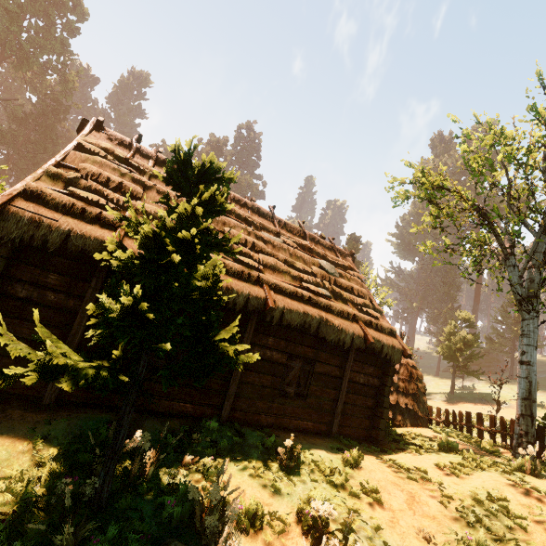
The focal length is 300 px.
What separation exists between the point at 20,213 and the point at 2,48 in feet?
194

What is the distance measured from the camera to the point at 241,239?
1004 cm

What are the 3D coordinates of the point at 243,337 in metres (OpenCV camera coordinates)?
(-0.82, 1.82, 8.37)

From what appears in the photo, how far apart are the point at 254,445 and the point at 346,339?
168 inches

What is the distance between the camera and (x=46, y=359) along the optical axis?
4238 millimetres

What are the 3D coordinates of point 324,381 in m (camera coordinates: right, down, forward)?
(1.70, 3.56, 9.74)

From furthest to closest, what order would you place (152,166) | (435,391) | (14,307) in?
(435,391) → (152,166) → (14,307)

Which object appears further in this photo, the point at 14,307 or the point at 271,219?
the point at 271,219

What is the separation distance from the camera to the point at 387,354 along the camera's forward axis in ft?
35.0

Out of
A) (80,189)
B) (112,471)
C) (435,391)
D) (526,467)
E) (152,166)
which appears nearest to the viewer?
(112,471)

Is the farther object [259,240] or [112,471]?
[259,240]

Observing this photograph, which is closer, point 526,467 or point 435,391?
point 526,467

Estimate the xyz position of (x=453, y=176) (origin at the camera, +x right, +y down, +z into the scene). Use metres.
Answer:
(43.71, -23.26, 71.94)

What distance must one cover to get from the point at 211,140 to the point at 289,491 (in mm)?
75142

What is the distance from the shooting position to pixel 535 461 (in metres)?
8.02

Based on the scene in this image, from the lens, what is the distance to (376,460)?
851 cm

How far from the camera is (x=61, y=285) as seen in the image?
645 cm

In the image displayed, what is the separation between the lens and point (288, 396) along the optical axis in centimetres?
915

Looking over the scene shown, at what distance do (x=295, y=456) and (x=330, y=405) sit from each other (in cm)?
297

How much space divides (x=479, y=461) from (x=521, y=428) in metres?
4.79

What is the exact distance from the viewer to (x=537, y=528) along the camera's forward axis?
6030 mm

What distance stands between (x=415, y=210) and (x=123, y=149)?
8092 centimetres

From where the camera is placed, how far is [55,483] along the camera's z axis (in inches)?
180
